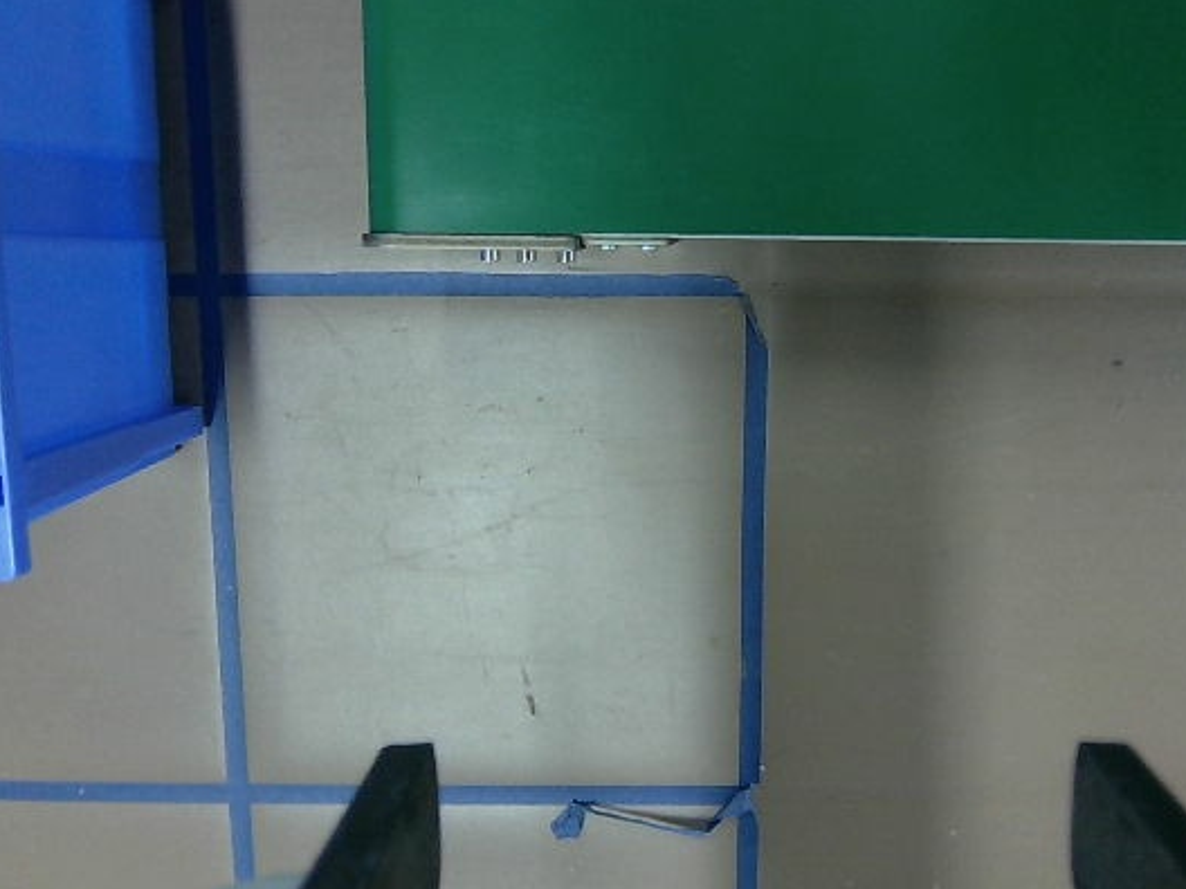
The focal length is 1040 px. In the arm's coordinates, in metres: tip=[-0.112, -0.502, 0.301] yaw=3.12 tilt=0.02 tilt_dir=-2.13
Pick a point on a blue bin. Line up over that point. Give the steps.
Blue bin: at (73, 409)
Going straight down, the gripper lands at: (710, 452)
Offset right in the picture: about -0.233 m
Offset up in the picture: about 0.034 m
Picture right, in the arm's axes = (cos(yaw), sin(yaw)) = (cos(3.12), sin(3.12)) = (-1.000, 0.022)
Picture up, in the arm's axes = (-sin(yaw), cos(yaw)) = (-0.022, -1.000)
Move = offset right * picture right + offset up * picture up = -0.233 * (-1.000, 0.022) + 0.034 * (-0.022, -1.000) = (0.232, -0.039) m
New position = tip + move = (-0.112, -0.502) + (0.232, -0.039) = (0.120, -0.541) m
Length of the move = sqrt(0.232^2 + (-0.039)^2) = 0.235 m
Lined up already (within 0.02 m)? 0.235 >= 0.02, so no
